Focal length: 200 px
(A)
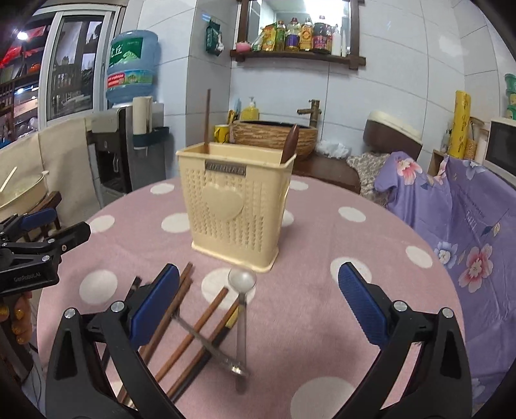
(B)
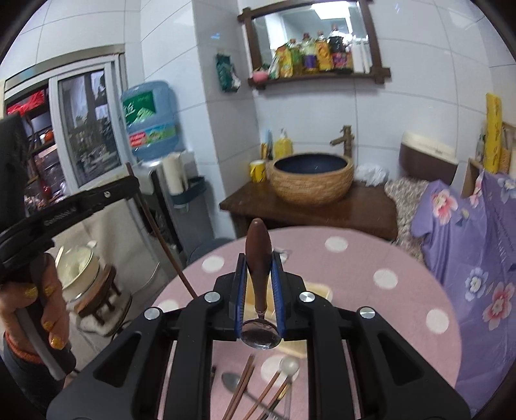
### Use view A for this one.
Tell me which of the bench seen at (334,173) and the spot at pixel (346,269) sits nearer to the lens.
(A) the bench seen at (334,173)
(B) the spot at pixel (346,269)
(B)

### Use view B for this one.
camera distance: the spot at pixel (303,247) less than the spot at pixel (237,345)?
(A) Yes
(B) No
(B)

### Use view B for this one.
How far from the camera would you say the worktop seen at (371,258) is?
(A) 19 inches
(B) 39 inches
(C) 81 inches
(A)

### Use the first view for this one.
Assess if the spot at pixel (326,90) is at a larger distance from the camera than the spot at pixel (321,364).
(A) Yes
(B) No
(A)

